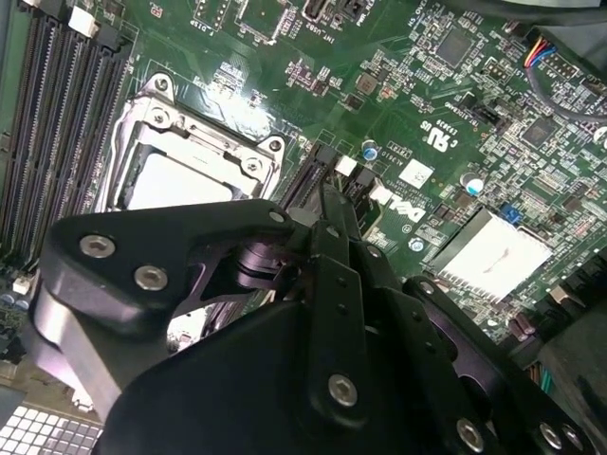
Question: Is the point at (287, 380) or is the point at (506, 69) the farther one from the camera?
Answer: The point at (506, 69)

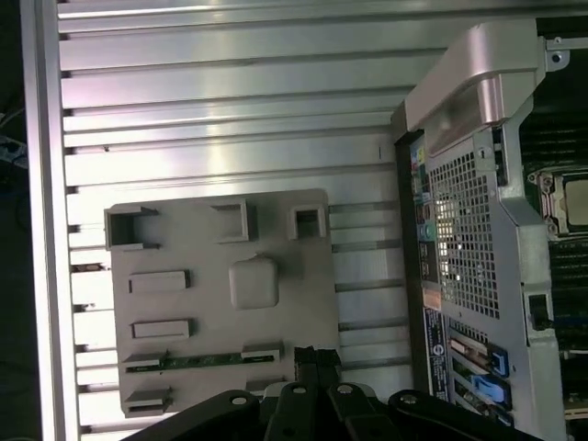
Question: Is the point at (448, 181) or is the point at (92, 99) the farther one from the camera?
Answer: The point at (92, 99)

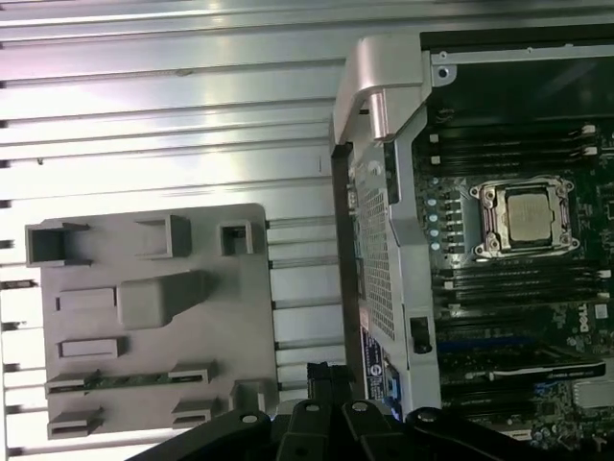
Question: Is the point at (120, 263) or is the point at (600, 359) the farther one from the camera?
Answer: The point at (120, 263)

